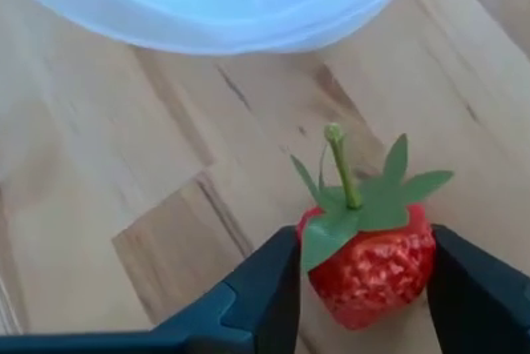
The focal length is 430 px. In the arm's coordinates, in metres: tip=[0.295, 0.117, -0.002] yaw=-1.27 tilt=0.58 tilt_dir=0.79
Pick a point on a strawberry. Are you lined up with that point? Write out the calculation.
Strawberry: pixel (368, 254)
Going straight down, the gripper lands at: (370, 245)
Offset right in the image: about 0.004 m
Offset up in the image: about -0.001 m
Image right, in the arm's axes = (cos(yaw), sin(yaw)) = (cos(-1.27), sin(-1.27)) = (0.296, -0.955)
Image up, in the arm's axes = (-sin(yaw), cos(yaw)) = (0.955, 0.296)
Move = offset right * image right + offset up * image up = 0.004 * (0.296, -0.955) + (-0.001) * (0.955, 0.296) = (0.000, -0.004) m
Goal = tip + move = (0.295, 0.117) + (0.000, -0.004) = (0.295, 0.113) m
Length of the move = sqrt(0.000^2 + (-0.004)^2) = 0.004 m
Lined up (within 0.02 m)? 0.004 < 0.02, so yes
